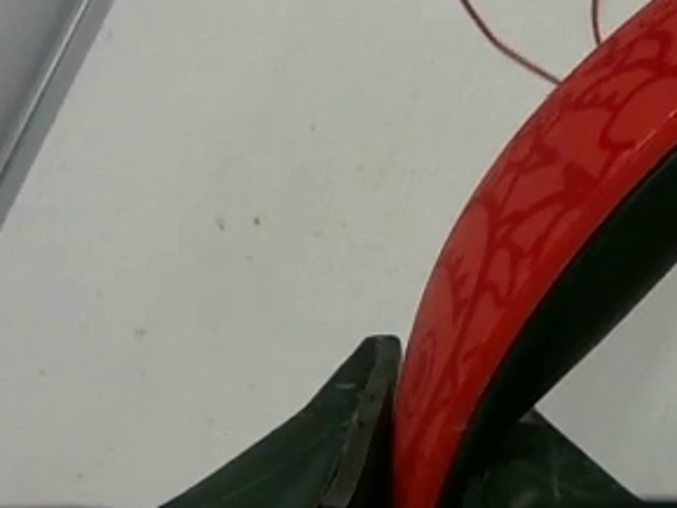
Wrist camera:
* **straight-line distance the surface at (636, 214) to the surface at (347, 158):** 0.509 metres
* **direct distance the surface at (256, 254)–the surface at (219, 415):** 0.103 metres
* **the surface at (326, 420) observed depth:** 0.106 metres
